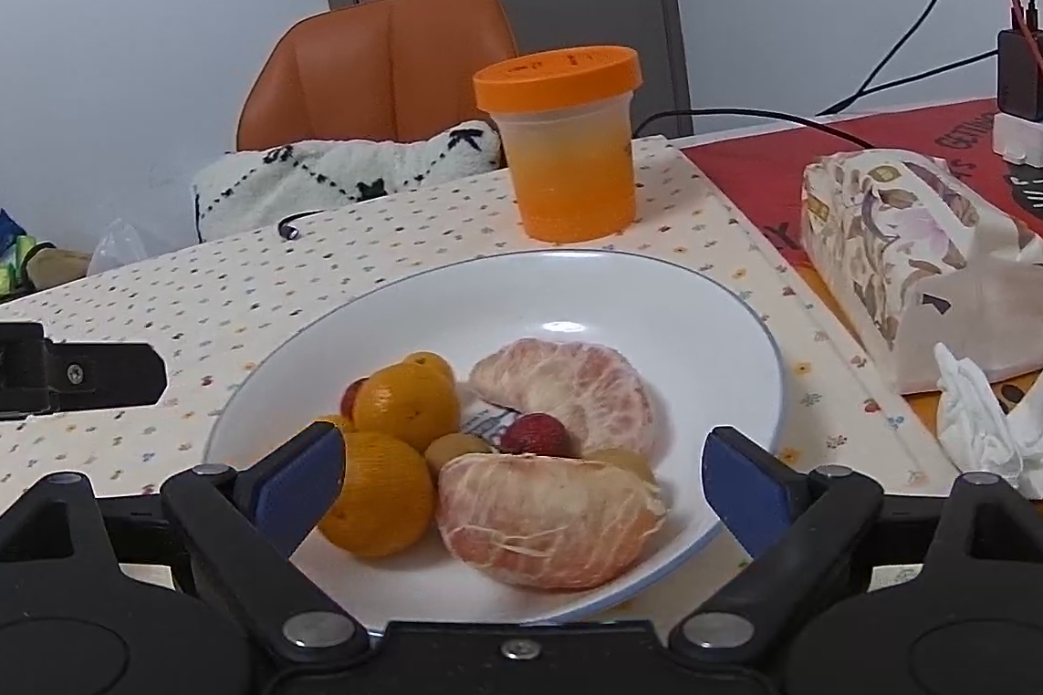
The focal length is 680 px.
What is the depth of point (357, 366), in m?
0.295
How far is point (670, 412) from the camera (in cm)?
24.4
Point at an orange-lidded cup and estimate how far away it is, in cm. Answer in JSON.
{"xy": [558, 106], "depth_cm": 37.7}
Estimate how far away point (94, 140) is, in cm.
161.2
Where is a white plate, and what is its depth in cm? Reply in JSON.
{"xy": [701, 349], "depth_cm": 25.1}
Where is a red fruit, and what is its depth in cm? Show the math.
Pixel: (534, 431)
Edges: (504, 431), (569, 437)
Size in pixels = √((569 − 504)² + (437 − 431)²) = 65 px
Real size ≈ 2.2 cm
Distance from the camera = focal length × real size / size in pixels = 680 × 2.2 / 65 = 23.0 cm
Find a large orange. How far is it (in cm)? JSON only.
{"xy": [381, 510], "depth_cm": 19.6}
